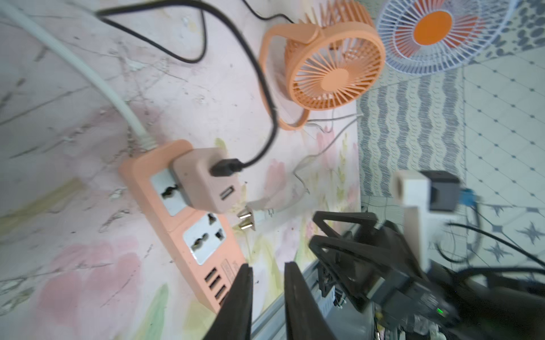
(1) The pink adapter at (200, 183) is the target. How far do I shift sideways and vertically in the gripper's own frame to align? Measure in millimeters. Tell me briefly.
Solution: Go 44 millimeters left and 23 millimeters up.
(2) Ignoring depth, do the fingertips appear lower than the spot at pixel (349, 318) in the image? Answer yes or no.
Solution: No.
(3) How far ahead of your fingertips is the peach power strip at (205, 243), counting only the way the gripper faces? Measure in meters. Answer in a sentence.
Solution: Ignoring sideways offset, the peach power strip at (205, 243) is ahead of the fingertips along the tool axis by 0.060 meters.
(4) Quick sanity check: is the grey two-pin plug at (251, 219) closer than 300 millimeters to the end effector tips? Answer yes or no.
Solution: Yes.
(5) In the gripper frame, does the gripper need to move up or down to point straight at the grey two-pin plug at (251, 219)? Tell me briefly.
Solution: Go down.
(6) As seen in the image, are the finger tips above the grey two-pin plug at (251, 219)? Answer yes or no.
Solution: No.
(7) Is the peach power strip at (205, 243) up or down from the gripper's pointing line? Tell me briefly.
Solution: The gripper should go down.
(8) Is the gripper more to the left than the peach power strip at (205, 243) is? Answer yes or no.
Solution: No.
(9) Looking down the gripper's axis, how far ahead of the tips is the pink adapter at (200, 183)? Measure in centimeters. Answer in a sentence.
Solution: The along-axis distance from the fingertips to the pink adapter at (200, 183) works out to 4.3 centimeters.
